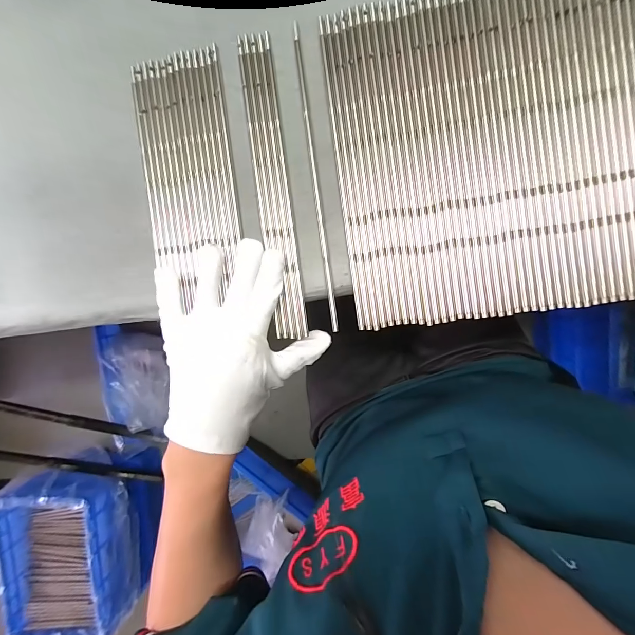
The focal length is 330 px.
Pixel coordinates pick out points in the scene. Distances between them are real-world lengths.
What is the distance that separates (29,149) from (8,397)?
1353 millimetres

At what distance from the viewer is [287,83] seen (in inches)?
10.85

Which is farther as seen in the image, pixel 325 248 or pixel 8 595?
pixel 8 595

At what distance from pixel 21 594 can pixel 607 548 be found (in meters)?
1.38

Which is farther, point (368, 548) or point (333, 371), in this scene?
point (333, 371)

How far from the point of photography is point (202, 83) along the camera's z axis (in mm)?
285

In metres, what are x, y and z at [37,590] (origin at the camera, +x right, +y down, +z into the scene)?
(-0.795, 0.773, 0.936)

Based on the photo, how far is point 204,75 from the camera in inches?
11.19

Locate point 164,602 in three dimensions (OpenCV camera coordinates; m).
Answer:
(-0.124, 0.232, 0.268)

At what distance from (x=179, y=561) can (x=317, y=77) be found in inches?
16.30

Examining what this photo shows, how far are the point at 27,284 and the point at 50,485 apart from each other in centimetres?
84.1

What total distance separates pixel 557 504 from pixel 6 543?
131.6 cm

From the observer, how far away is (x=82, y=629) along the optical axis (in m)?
0.86

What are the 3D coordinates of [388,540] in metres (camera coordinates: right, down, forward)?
(0.042, 0.131, 0.194)

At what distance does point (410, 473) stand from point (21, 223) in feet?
1.35

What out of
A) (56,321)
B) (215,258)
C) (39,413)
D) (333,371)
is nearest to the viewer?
(215,258)

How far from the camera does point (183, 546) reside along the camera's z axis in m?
0.27

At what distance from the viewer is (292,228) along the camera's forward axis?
282 millimetres

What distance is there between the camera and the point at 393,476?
219mm

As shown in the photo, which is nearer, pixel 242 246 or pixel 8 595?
pixel 242 246

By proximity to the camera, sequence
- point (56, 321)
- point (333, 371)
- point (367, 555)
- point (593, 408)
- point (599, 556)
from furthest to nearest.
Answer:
point (333, 371), point (56, 321), point (593, 408), point (367, 555), point (599, 556)

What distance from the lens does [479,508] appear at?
0.18 metres

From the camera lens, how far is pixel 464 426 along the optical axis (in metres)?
0.23
